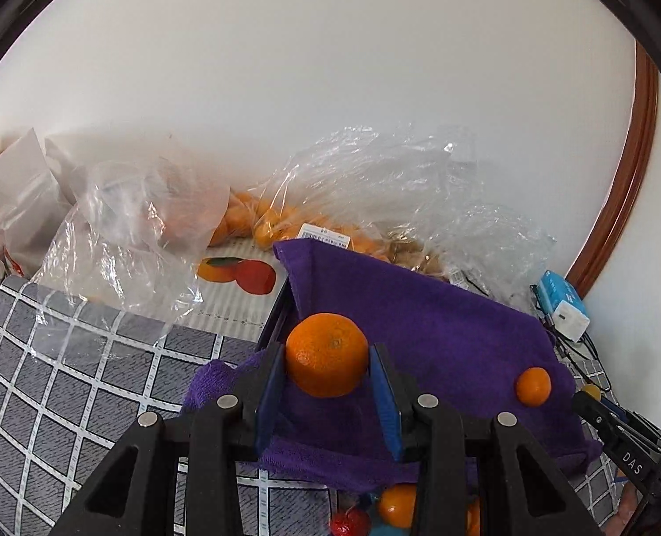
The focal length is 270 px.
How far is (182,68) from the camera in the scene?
254 millimetres

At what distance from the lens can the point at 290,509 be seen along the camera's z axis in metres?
0.108

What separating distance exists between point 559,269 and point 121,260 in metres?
0.781

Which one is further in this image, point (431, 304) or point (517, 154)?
point (517, 154)

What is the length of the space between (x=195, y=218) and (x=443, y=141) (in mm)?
254

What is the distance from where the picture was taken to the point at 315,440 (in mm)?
144

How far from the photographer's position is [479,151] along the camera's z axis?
0.343 metres

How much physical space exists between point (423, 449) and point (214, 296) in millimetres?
217

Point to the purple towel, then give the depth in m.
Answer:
(442, 327), 0.272 m

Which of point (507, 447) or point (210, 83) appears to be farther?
point (210, 83)

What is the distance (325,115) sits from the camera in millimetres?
316

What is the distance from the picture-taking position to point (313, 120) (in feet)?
1.047

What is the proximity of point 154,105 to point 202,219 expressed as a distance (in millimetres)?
235

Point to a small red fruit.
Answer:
(350,525)

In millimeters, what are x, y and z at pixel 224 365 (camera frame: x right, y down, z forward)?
(-56, 51, 129)

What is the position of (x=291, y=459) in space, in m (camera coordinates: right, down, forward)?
(-0.019, 0.096, 0.111)

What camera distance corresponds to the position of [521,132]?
32.0 cm

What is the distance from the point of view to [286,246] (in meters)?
0.253

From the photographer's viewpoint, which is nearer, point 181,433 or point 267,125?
point 181,433
